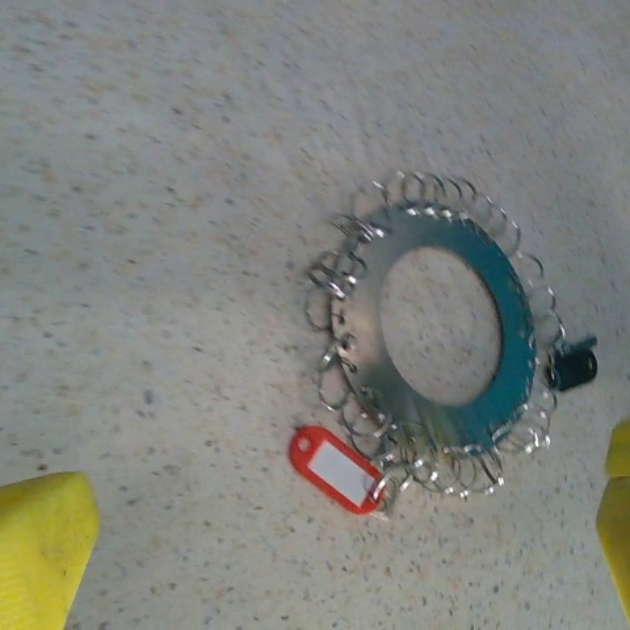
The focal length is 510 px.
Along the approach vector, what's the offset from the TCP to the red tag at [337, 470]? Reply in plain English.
I'd say 10.0 cm.
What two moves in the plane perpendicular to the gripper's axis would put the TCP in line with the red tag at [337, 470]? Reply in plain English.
You'd move 0.3 cm to the left and 8.9 cm down.
